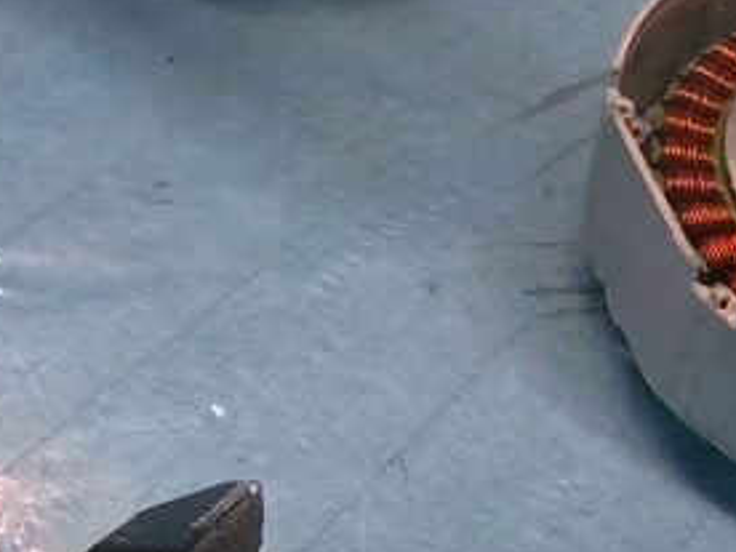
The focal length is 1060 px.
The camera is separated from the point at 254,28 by 0.202 metres.
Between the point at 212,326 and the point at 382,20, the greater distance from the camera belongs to the point at 382,20.
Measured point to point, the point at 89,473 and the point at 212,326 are 0.028 metres apart.
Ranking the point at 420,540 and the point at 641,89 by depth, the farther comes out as the point at 641,89.
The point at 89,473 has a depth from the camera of 0.142 metres.
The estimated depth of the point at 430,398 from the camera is 0.150 metres.
